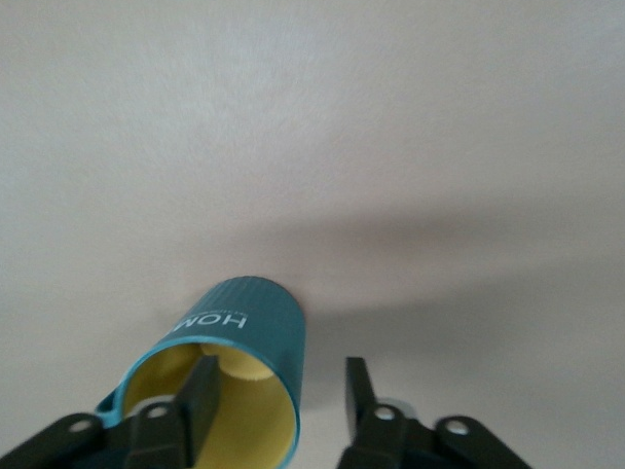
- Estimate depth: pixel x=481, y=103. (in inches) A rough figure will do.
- about 9 inches
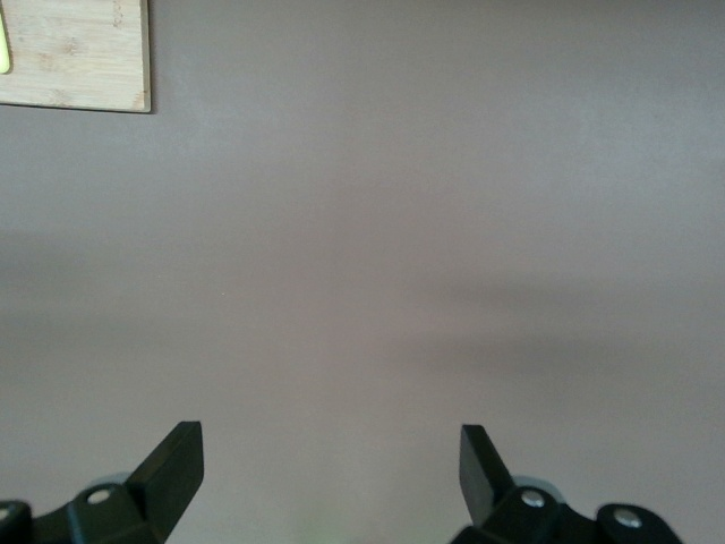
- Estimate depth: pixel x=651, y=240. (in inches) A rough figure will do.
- about 22 inches
